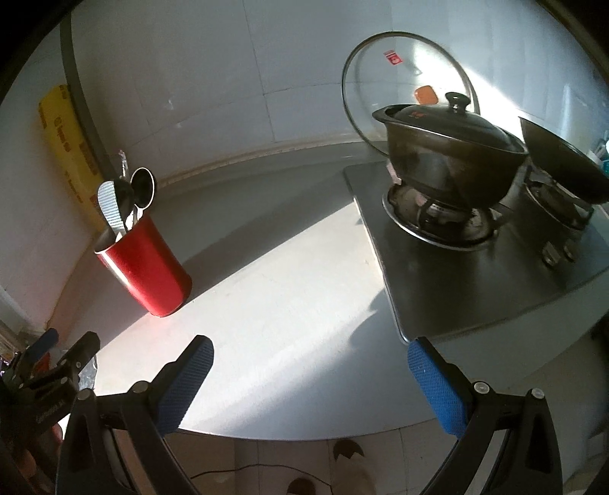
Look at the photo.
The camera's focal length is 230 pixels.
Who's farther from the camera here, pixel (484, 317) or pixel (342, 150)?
pixel (342, 150)
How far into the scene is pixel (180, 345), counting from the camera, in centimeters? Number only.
27.1
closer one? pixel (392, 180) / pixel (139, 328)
pixel (139, 328)
